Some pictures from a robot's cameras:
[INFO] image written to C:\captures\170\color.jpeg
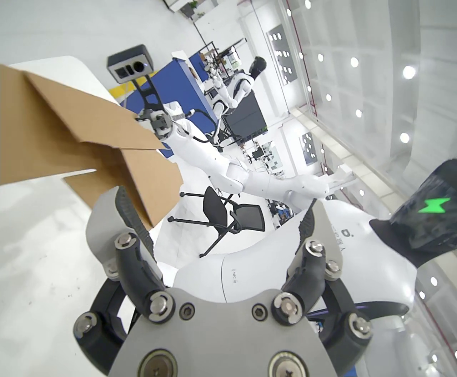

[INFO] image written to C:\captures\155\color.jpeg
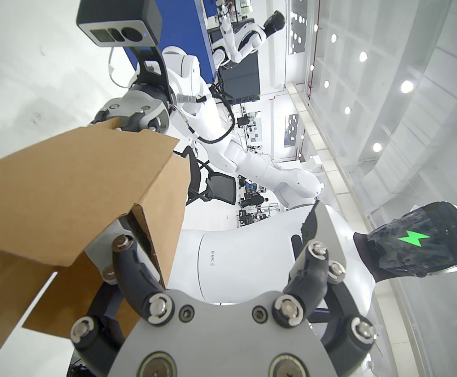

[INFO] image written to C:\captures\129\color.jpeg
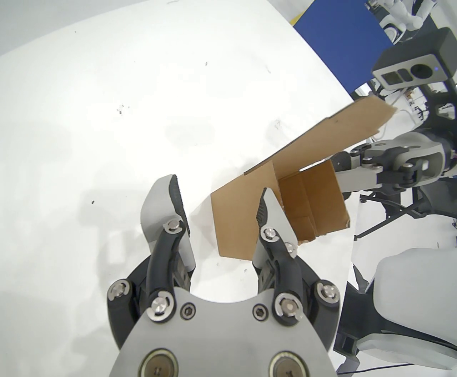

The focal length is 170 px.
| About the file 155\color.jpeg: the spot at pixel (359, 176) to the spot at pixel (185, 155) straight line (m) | 5.81 |
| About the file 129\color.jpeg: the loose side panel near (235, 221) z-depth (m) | 0.18 |
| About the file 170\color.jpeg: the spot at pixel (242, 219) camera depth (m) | 1.82 |
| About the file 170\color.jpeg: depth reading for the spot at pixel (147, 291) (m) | 0.06 |
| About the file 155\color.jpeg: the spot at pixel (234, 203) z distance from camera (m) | 1.78 |
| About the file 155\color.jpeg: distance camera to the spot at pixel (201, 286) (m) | 0.45 |
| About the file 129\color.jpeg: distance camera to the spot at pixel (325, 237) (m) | 0.31 |
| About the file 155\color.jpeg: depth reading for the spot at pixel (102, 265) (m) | 0.07 |
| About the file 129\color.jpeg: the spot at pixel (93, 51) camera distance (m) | 0.20 |
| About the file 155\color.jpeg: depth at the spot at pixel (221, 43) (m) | 2.04 |
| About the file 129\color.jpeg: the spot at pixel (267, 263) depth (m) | 0.08 |
